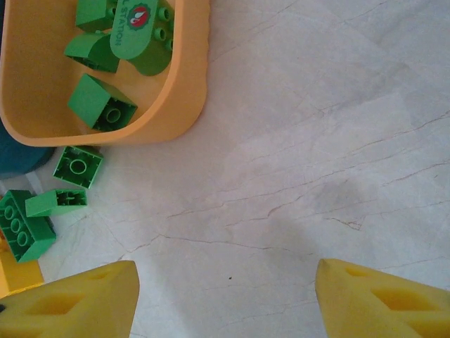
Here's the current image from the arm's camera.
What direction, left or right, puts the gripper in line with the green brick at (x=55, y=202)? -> Left
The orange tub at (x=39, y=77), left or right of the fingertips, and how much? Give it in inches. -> 6.3 in to the left
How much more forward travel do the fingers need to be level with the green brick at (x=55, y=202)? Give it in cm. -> 12.4 cm
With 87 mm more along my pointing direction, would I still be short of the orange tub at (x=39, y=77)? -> Yes
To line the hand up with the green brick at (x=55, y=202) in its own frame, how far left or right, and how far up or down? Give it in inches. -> 5.5 in to the left, then 2.1 in down
